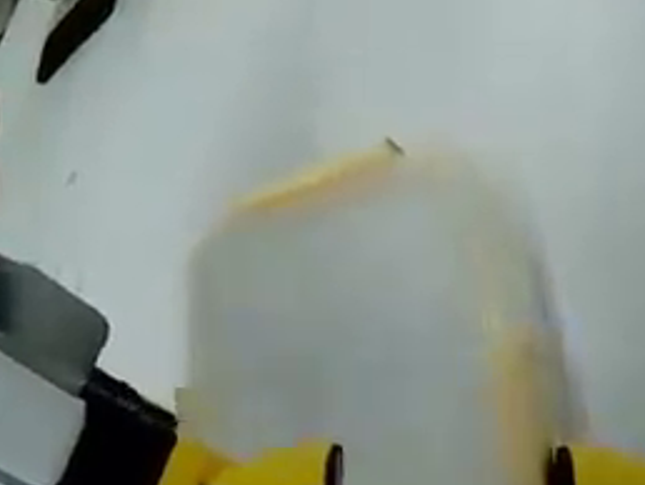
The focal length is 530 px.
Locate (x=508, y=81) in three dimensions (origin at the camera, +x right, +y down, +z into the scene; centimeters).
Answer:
(7.6, -6.8, 20.5)

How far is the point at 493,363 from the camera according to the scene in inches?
7.12

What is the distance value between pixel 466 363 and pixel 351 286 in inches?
2.45

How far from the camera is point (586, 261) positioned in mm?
169

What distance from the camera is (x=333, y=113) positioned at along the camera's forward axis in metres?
0.26

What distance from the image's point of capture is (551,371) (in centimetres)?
16.7

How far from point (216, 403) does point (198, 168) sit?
13.9 cm

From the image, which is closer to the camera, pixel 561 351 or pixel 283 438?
pixel 561 351

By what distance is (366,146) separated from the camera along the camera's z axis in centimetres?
24.2

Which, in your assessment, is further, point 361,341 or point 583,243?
point 361,341

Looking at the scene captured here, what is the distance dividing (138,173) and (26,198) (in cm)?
24.8

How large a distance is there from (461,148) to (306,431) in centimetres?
13.8

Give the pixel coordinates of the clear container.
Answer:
(373,413)

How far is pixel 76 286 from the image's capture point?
38.4 cm

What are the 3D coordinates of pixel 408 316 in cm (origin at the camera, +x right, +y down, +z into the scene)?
(3.3, 2.9, 20.6)

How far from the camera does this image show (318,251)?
9.54 inches

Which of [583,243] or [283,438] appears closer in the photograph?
[583,243]

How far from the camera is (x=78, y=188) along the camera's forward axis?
42.5cm
